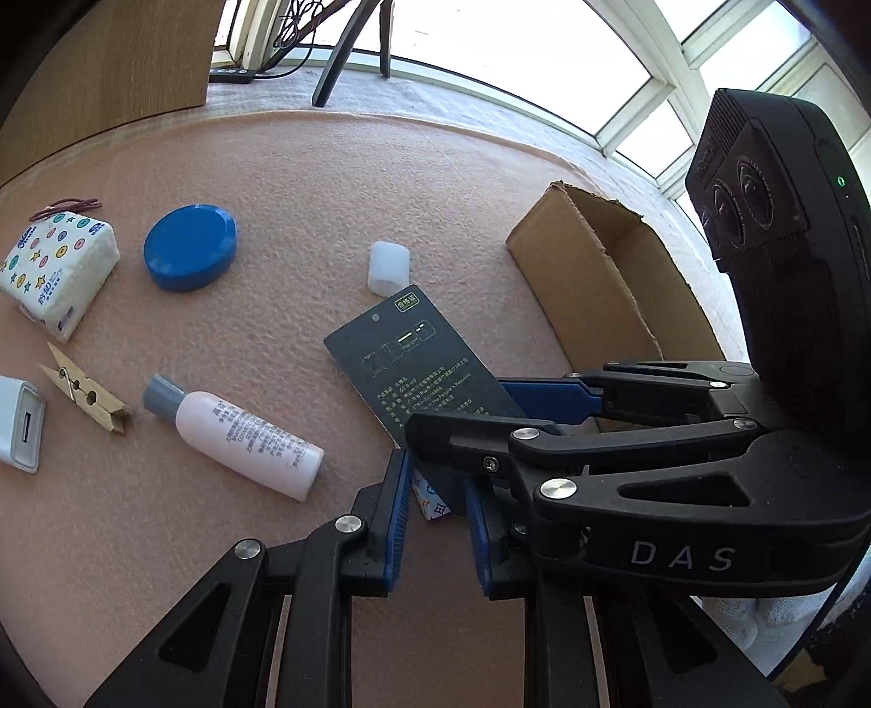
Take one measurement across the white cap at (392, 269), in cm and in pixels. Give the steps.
Physical size ≈ 2.0 cm
Edge pixels: (369, 267), (409, 271)
Size in the image = √((409 - 369)² + (271 - 267)²) = 40 px
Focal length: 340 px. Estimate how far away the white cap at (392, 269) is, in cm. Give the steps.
Distance = focal length × physical size / size in the image = 340 × 2.0 / 40 = 17.0 cm
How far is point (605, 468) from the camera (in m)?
0.069
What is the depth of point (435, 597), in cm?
11.5
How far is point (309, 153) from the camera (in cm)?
19.1
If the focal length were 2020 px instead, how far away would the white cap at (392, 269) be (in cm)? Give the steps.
Distance = focal length × physical size / size in the image = 2020 × 2.0 / 40 = 101.0 cm
